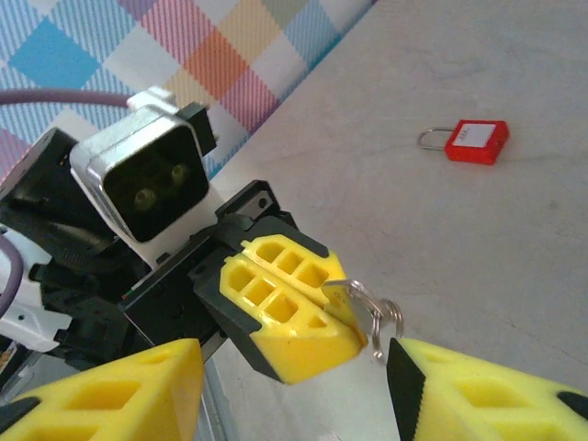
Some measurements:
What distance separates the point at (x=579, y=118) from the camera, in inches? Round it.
Roughly 12 in
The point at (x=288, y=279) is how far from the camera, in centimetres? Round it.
Roughly 15 cm
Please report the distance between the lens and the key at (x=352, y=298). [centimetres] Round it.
Roughly 12 cm
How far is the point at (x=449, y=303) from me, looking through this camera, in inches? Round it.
Roughly 12 in
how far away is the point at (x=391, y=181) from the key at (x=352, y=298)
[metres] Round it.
Roughly 0.31 m
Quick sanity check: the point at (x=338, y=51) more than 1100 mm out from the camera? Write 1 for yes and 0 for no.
0
